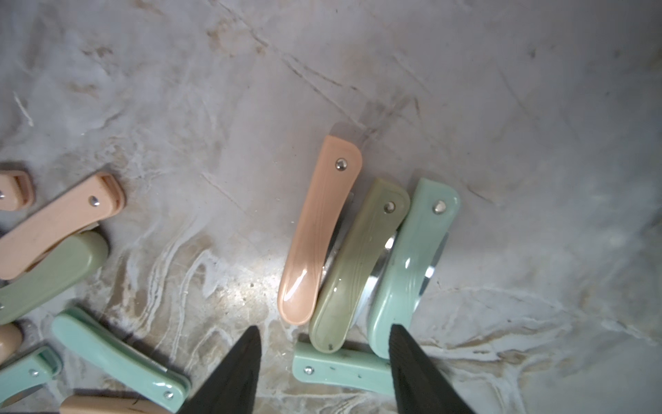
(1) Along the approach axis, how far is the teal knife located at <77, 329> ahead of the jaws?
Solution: Ignoring sideways offset, the teal knife located at <77, 329> is ahead of the fingertips along the tool axis by 3.5 centimetres.
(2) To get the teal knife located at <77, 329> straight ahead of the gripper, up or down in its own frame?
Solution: In the end effector's frame, the vertical direction toward the teal knife located at <77, 329> is down.
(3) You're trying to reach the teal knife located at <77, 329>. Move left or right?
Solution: The teal knife located at <77, 329> is positioned to the gripper's left.
